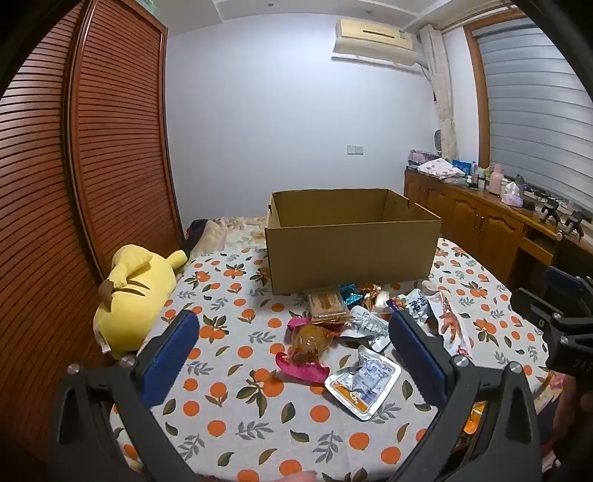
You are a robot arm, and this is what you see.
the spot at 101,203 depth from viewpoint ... 577mm.
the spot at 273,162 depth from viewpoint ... 2063mm.
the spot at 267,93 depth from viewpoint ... 1763mm.
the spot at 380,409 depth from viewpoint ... 183mm.
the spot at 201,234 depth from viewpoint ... 1117mm.
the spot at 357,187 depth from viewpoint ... 2238mm.
